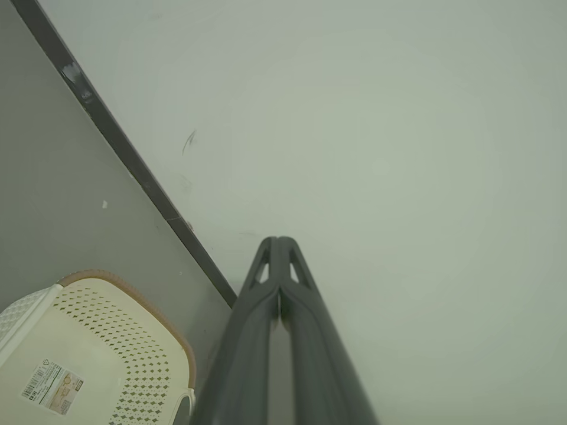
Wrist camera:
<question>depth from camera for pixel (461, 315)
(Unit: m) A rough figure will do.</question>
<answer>0.75</answer>
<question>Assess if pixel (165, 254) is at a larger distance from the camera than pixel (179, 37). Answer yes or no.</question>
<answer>yes</answer>
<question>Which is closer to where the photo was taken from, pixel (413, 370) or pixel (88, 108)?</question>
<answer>pixel (88, 108)</answer>
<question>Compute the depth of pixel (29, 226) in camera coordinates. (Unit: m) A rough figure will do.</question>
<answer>0.43</answer>
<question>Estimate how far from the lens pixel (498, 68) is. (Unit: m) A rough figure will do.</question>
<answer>0.41</answer>
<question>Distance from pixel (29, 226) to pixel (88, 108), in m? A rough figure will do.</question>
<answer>0.26</answer>
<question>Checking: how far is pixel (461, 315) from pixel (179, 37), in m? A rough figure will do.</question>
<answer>0.89</answer>
